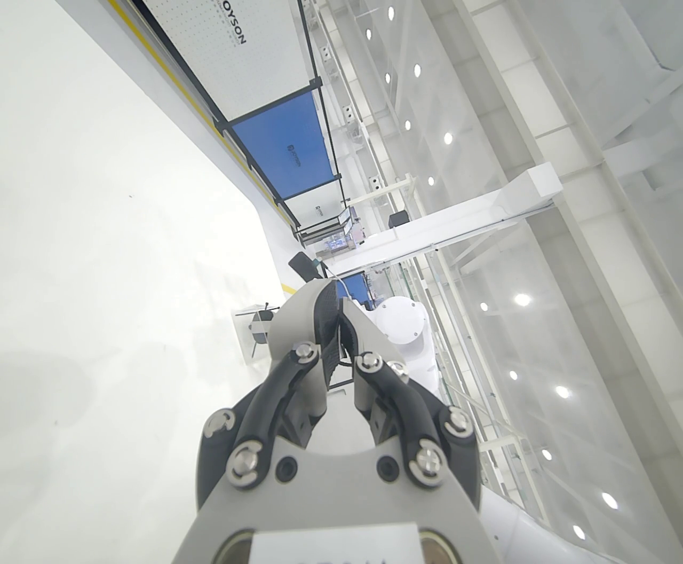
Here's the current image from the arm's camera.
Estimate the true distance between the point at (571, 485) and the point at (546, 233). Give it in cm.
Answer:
370.7 cm
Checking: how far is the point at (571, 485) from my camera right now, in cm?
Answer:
338.5 cm
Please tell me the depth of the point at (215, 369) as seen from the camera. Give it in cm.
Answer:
31.5 cm
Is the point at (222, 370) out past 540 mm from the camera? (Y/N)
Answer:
N
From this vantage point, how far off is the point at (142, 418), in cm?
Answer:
20.5 cm
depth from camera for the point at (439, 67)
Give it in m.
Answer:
3.746 m
